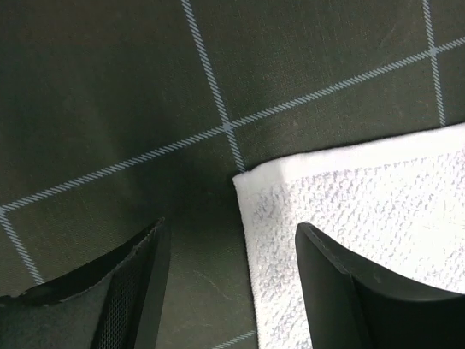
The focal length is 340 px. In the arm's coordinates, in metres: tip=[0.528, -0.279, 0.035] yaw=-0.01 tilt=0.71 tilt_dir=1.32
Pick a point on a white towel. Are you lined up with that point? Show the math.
White towel: at (421, 201)
Spot straight below the gripper: (227, 218)
Gap right in the image ≈ 0.107 m
Gap up in the image ≈ 0.004 m
Image right, in the arm's axes = (cos(yaw), sin(yaw)) = (cos(-0.01), sin(-0.01)) = (1.000, -0.010)
Image up, in the arm's axes = (-sin(yaw), cos(yaw)) = (0.010, 1.000)
Move = gap right × image right + gap up × image up = 0.107 × (1.000, -0.010) + 0.004 × (0.010, 1.000) = (0.107, 0.003) m
Goal = tip + move = (0.528, -0.279) + (0.107, 0.003) = (0.635, -0.276) m
Length of the move = √(0.107² + 0.003²) = 0.107 m
Lined up (within 0.02 m)? 0.107 ≥ 0.02, so no
